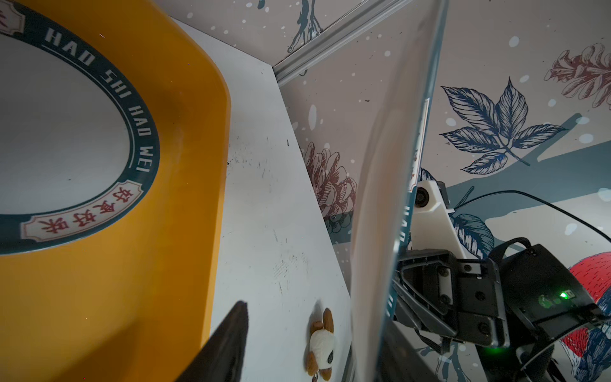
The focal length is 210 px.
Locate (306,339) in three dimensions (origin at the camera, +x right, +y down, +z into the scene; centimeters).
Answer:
(0.5, 26.7, 40.1)

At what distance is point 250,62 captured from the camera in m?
0.488

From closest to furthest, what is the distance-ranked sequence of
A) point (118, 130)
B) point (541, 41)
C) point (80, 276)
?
point (80, 276), point (118, 130), point (541, 41)

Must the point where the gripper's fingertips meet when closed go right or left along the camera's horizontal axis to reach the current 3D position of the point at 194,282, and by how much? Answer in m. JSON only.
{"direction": "left", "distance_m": 0.100}

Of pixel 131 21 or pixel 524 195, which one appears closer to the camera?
pixel 131 21

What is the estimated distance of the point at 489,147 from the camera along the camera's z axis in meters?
0.456

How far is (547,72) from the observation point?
399mm

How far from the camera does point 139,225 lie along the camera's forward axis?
21.6 cm

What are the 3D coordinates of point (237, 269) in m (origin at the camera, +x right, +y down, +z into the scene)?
(-0.096, 0.113, 0.311)

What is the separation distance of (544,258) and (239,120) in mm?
442

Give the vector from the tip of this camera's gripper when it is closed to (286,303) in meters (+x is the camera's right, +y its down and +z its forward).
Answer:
(-0.031, 0.143, 0.285)

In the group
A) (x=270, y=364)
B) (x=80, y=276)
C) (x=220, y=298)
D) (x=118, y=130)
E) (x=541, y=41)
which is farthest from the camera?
(x=541, y=41)

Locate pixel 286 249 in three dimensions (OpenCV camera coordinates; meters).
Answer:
(-0.035, 0.116, 0.421)

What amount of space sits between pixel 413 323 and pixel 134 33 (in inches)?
15.27

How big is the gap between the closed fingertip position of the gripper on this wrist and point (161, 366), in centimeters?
16.5

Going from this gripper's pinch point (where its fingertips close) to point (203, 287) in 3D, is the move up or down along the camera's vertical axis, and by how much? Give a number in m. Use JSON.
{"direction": "down", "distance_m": 0.033}

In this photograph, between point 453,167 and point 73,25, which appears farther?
point 453,167

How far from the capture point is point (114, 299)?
187mm

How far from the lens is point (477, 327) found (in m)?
0.172

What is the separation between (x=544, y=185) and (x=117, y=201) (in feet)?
2.258

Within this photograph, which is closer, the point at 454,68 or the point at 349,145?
the point at 454,68

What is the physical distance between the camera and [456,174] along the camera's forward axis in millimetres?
492

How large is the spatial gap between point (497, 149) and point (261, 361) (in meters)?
0.576

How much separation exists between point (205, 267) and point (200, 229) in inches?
1.51

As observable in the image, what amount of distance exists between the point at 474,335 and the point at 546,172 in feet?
1.472

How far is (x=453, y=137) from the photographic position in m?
0.481

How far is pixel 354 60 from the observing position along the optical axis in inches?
21.59
